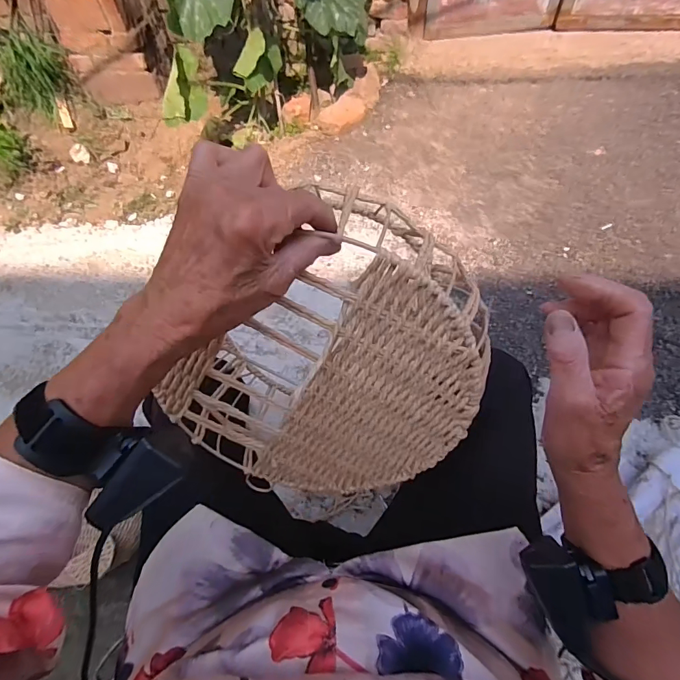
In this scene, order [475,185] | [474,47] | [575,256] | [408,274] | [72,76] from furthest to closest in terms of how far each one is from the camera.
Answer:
[474,47]
[72,76]
[475,185]
[575,256]
[408,274]

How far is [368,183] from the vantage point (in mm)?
1483

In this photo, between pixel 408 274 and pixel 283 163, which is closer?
pixel 408 274

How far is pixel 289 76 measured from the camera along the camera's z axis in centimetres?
201.7

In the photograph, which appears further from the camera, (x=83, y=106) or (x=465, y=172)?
(x=83, y=106)

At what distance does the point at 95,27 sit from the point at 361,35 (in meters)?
1.113

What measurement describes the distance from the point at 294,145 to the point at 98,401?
5.414 ft

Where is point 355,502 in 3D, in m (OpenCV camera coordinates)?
(0.033, 0.357, 0.892)

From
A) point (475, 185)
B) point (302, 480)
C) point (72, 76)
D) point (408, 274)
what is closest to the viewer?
point (408, 274)

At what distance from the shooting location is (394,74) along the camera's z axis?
1.978 metres

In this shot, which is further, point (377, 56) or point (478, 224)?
point (377, 56)

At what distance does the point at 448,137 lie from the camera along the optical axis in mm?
1648

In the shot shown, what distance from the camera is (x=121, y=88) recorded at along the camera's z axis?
1.899m

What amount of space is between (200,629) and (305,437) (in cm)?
19.0

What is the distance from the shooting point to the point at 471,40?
217.3 centimetres

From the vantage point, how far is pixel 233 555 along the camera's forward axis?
415 mm

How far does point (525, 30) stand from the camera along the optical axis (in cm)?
216.6

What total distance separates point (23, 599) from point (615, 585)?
14.44 inches

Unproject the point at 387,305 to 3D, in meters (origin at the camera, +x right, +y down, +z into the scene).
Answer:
(0.034, -0.024, 0.291)

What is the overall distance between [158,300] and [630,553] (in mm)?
345

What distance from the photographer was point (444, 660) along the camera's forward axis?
29.1 cm

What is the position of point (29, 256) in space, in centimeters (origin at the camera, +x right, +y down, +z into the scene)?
(-103.6, -27.8, 135.8)

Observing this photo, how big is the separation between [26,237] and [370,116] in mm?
1390
